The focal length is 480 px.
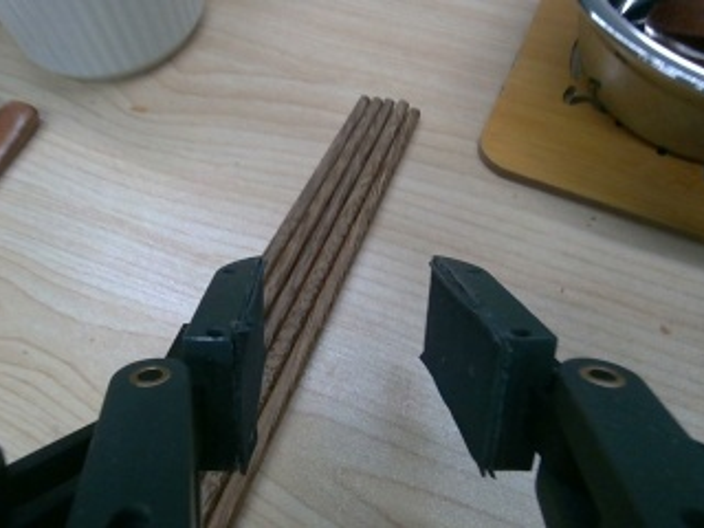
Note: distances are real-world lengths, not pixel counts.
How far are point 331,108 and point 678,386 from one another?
5.70 inches

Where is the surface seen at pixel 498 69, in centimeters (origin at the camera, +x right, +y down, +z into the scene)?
(5.8, -7.8, 19.8)

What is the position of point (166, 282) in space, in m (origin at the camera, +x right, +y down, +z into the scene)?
(-0.061, 0.006, 0.153)

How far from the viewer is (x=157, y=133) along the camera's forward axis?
182 mm

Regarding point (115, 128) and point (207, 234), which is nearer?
point (207, 234)

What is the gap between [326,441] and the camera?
132mm

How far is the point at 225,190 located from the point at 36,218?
70 millimetres

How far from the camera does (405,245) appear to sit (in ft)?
0.526

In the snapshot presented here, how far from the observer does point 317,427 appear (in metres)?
0.134

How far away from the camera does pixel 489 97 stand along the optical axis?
191 millimetres

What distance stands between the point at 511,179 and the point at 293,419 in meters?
0.110

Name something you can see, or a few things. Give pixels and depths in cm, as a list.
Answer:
- chopsticks (326, 221): 15.9 cm

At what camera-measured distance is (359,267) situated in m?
0.156

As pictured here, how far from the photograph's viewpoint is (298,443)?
0.132 metres

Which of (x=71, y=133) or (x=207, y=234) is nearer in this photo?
(x=207, y=234)

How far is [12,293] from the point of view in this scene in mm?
150

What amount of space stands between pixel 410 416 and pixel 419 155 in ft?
0.304

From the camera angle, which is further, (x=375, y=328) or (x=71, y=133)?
(x=71, y=133)
